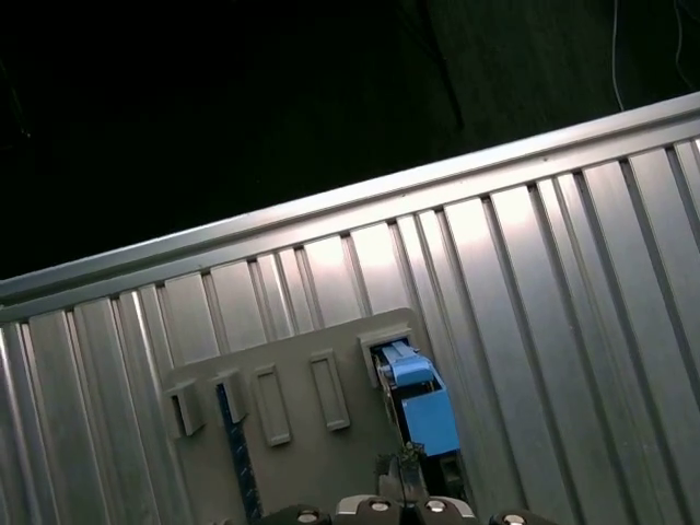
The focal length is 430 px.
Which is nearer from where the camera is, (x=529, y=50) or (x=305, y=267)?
(x=305, y=267)

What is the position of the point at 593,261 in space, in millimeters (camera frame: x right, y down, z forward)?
(197, -4, 349)

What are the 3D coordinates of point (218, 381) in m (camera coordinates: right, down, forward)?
(-0.097, 0.084, 0.318)

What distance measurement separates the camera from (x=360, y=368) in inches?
13.29

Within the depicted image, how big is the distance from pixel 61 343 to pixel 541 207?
40.8 centimetres

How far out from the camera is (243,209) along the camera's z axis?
3.782 feet

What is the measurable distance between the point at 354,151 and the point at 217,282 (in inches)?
34.22

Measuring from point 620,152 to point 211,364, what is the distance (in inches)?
14.76

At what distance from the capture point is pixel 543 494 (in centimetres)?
33.8

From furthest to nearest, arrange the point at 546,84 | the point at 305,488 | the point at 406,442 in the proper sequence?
1. the point at 546,84
2. the point at 305,488
3. the point at 406,442

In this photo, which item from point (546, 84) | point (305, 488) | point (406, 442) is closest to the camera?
point (406, 442)

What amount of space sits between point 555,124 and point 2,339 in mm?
1209

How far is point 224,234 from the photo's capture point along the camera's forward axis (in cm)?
35.1

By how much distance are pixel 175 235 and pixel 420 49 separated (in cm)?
105.3

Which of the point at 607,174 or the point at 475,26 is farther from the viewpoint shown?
the point at 475,26

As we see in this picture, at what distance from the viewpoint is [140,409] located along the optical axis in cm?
34.5

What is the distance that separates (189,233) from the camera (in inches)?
13.80

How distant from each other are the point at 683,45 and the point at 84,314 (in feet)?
4.893

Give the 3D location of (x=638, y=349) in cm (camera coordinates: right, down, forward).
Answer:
(23.1, 6.6, 34.4)

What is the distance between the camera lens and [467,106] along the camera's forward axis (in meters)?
1.148

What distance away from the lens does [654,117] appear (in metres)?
0.354

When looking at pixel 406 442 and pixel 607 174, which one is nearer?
pixel 406 442

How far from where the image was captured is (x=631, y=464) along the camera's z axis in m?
0.339
